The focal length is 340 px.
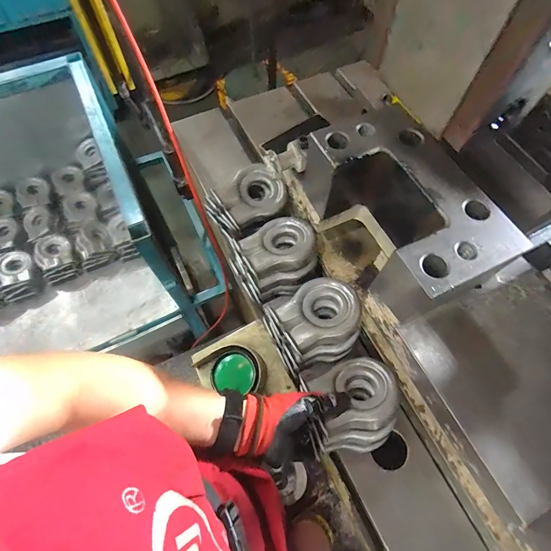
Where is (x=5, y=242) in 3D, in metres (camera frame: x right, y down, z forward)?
(-0.796, -0.099, 0.992)

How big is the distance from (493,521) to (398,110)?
0.513 m

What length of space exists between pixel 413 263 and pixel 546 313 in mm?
223

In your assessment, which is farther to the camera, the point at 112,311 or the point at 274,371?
the point at 112,311

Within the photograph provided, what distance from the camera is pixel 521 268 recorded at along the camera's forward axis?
43.8 cm

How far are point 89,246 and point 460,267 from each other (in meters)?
1.010

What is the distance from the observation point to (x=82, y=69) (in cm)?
89.2

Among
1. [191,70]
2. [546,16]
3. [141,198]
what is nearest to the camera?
[546,16]

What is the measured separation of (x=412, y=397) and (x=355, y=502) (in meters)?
0.161

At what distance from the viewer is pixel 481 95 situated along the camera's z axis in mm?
197

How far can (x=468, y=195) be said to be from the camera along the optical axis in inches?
14.53

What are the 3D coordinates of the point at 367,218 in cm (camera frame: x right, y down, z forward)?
(13.9, -8.5, 50.8)

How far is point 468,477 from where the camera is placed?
426mm

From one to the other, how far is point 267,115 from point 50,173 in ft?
2.680

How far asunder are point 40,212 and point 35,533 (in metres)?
1.130

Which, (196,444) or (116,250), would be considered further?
(116,250)

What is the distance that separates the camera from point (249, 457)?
1.245ft

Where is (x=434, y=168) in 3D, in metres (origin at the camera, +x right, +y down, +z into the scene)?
(0.183, -0.123, 0.387)

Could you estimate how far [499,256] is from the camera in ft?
1.108

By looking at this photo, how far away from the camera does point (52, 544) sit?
0.153 meters

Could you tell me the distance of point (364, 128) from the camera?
0.409 m

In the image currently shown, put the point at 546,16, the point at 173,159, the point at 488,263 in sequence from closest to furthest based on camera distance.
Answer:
the point at 546,16
the point at 488,263
the point at 173,159

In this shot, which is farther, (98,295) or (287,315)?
(98,295)
